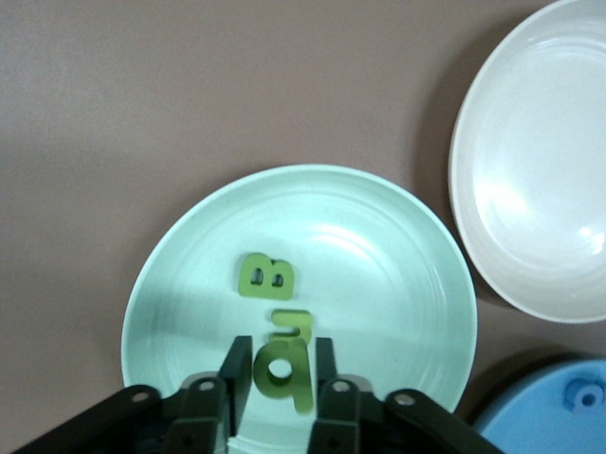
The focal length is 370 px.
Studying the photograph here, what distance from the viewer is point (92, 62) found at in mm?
192

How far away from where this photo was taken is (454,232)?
242 mm

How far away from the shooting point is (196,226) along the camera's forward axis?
191mm

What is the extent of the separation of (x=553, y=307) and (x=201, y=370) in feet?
0.757

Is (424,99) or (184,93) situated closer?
(184,93)

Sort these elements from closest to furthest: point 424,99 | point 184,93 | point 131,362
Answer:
point 131,362, point 184,93, point 424,99

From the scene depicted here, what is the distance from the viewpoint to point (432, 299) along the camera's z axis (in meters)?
0.230

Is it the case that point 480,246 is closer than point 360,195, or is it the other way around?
point 360,195

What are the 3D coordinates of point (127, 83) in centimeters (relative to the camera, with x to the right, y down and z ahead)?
(-9.6, -8.0, 19.6)

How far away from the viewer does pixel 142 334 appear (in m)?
0.186

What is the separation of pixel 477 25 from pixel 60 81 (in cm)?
24.5

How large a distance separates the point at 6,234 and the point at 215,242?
0.110 m

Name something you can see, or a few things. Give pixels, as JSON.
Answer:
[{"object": "green letter", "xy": [282, 366]}]

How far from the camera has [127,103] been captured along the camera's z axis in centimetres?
19.7

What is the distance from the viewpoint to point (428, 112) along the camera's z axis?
23.0cm

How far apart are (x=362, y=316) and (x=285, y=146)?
11.6 cm

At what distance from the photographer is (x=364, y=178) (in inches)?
7.79

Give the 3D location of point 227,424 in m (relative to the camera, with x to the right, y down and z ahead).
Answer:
(-0.026, 0.063, 0.119)
